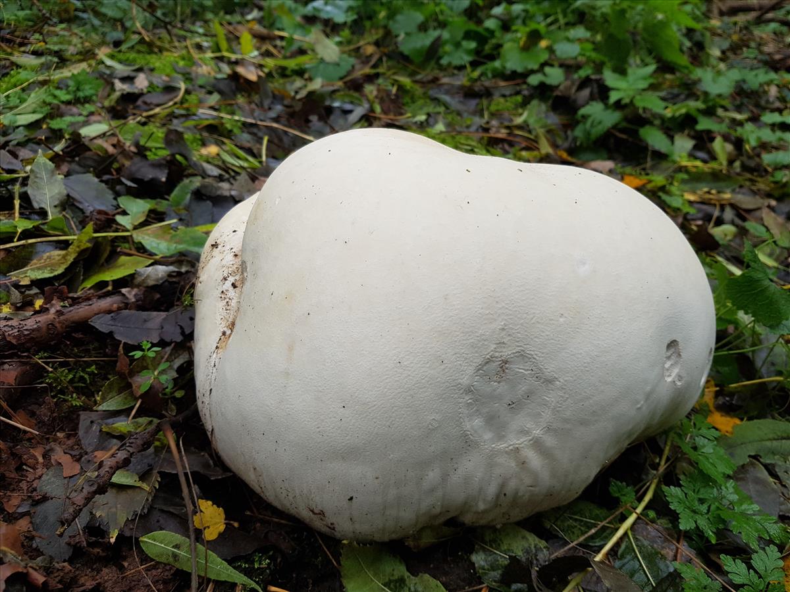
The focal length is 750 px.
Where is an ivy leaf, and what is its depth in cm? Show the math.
Pixel: (46, 186)
Edge pixels: (39, 150), (52, 216)
Span in the image = √((52 − 39)² + (216 − 150)²) = 67 px
Physical span ≈ 6.5 cm
Depth = focal length × physical span ÷ span in the image = 750 × 6.5 ÷ 67 = 72.8 cm
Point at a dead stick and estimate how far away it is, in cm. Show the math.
Pixel: (114, 466)
Edge pixels: (56, 533), (194, 405)
Span in the image = √((194 − 56)² + (533 − 405)²) = 188 px
Physical span ≈ 13.1 cm
Depth = focal length × physical span ÷ span in the image = 750 × 13.1 ÷ 188 = 52.3 cm
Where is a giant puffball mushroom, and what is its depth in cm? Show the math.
Pixel: (440, 334)
Edge pixels: (195, 354), (712, 314)
Span in the image = √((712 − 195)² + (354 − 314)²) = 519 px
Physical span ≈ 35.3 cm
Depth = focal length × physical span ÷ span in the image = 750 × 35.3 ÷ 519 = 51.0 cm
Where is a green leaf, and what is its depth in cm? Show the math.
Pixel: (55, 259)
Edge pixels: (13, 277), (92, 236)
Span in the image = √((92 − 13)² + (277 − 236)²) = 89 px
Physical span ≈ 8.0 cm
Depth = focal length × physical span ÷ span in the image = 750 × 8.0 ÷ 89 = 67.4 cm
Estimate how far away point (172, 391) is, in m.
0.628
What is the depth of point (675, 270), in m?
0.557
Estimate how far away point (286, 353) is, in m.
0.497
